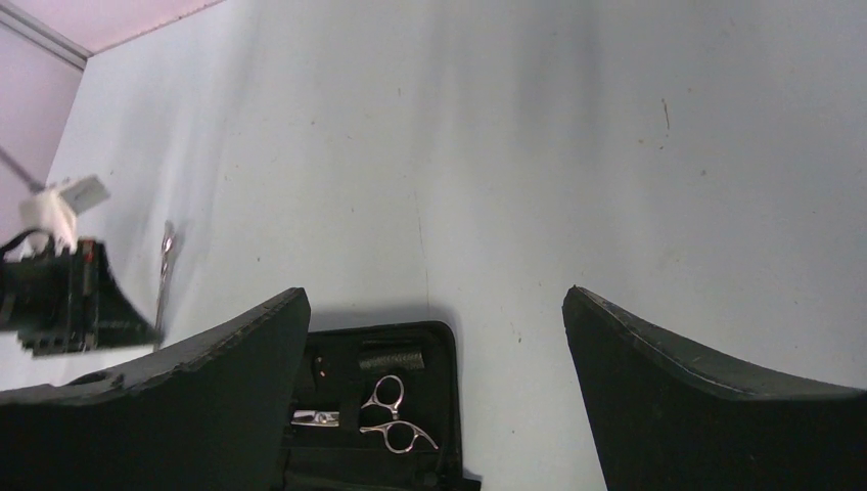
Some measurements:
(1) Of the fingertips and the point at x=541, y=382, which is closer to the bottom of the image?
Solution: the point at x=541, y=382
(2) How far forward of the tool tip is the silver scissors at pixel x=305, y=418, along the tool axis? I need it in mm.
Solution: 35
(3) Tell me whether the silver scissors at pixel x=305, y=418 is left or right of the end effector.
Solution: left
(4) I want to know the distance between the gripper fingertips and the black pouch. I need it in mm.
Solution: 239
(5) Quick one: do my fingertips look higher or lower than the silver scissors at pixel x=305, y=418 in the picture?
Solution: higher
